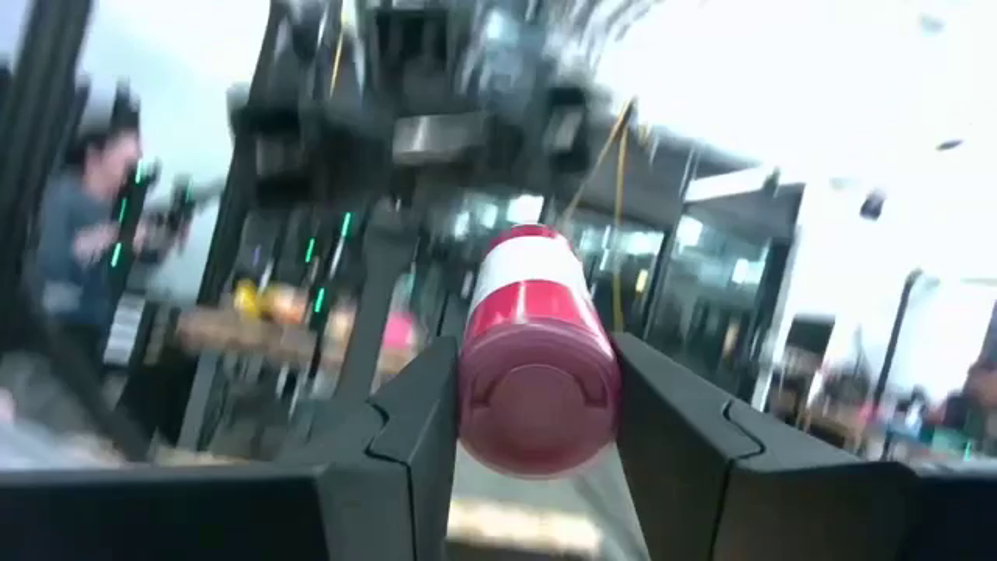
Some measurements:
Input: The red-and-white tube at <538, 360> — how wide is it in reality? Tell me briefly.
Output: The red-and-white tube at <538, 360> measures 2.7 centimetres across.
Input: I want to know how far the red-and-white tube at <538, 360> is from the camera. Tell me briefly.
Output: The red-and-white tube at <538, 360> sits 9.1 centimetres from the camera.
